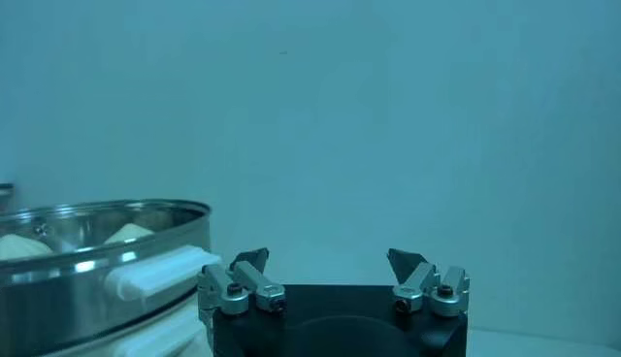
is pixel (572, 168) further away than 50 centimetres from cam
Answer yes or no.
no

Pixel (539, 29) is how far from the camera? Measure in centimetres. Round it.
31 centimetres

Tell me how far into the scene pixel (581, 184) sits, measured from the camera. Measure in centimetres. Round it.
32 centimetres

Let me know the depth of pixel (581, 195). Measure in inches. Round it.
13 inches

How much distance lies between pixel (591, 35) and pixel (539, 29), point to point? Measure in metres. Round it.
0.05 metres

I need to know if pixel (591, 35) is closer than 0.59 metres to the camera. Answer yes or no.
yes

